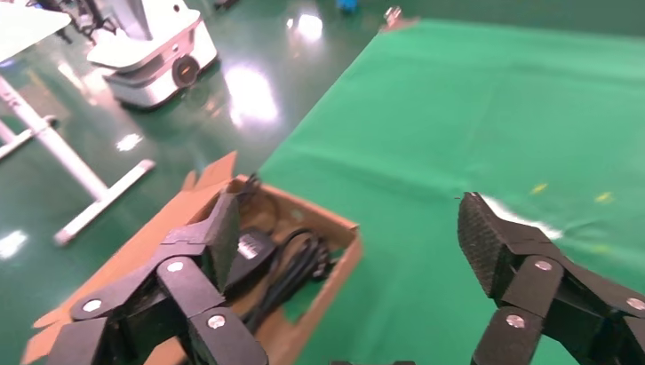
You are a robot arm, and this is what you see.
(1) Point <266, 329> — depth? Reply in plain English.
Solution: The depth is 37.3 cm.
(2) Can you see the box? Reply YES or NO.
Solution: YES
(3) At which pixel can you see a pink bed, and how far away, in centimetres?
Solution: The camera can't see the pink bed from here.
